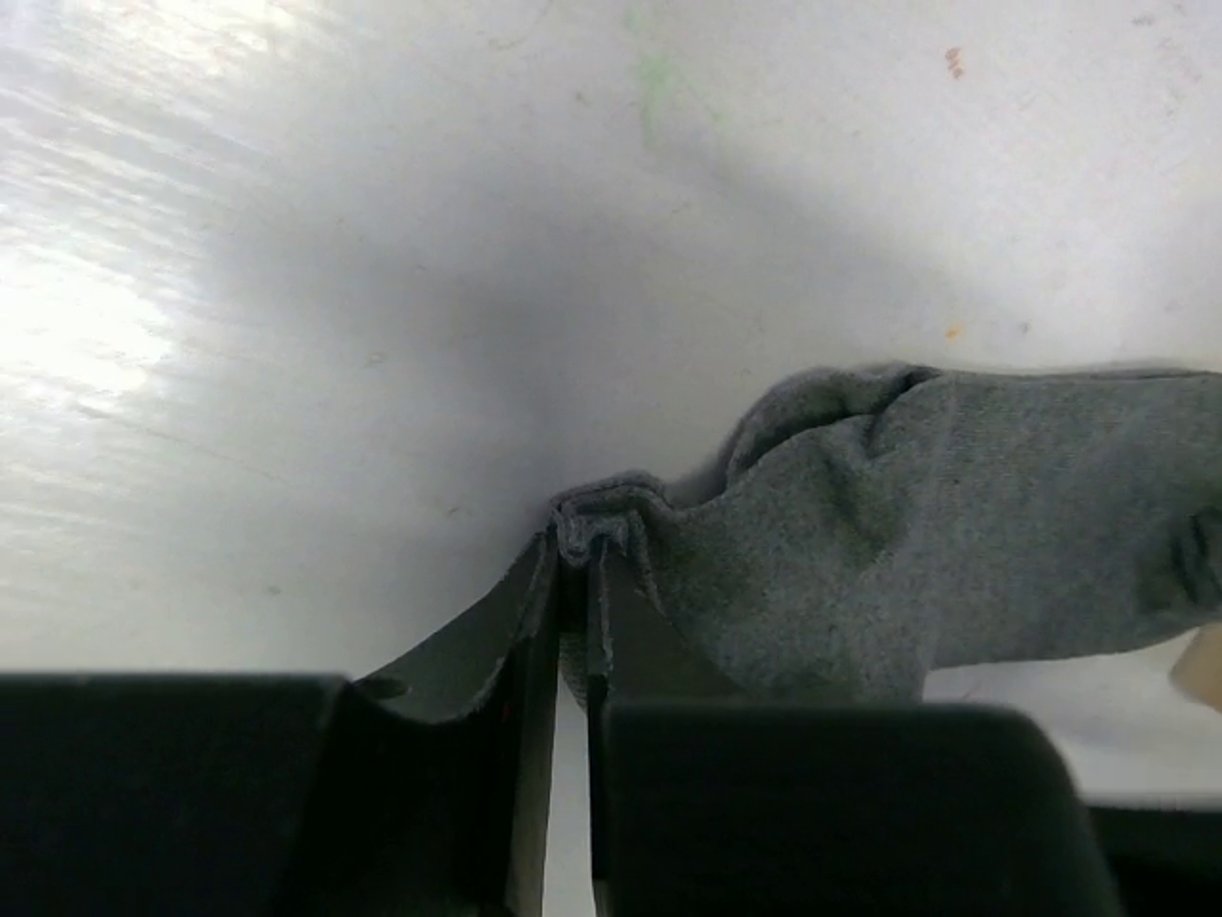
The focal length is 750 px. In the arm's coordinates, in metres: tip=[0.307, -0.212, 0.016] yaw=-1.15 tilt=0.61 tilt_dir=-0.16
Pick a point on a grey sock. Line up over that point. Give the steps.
Grey sock: pixel (892, 524)
Going straight down, the gripper lands at: (570, 540)
Error right in the image ≈ 0.082 m
Error up in the image ≈ -0.008 m, after correcting for the viewing angle (in raw pixels, the point is above the landing spot)
Image right, in the arm's axes = (cos(yaw), sin(yaw)) = (cos(-1.15), sin(-1.15)) = (0.408, -0.913)
Image up, in the arm's axes = (-sin(yaw), cos(yaw)) = (0.913, 0.408)
Move = error right · image right + error up · image up = 0.082 · (0.408, -0.913) + (-0.008) · (0.913, 0.408) = (0.026, -0.078) m
Goal = tip + move = (0.307, -0.212) + (0.026, -0.078) = (0.333, -0.290) m
Length of the move = √(0.026² + (-0.078)²) = 0.082 m
Lined up before the move (within 0.02 m)? 0.082 ≥ 0.02, so no
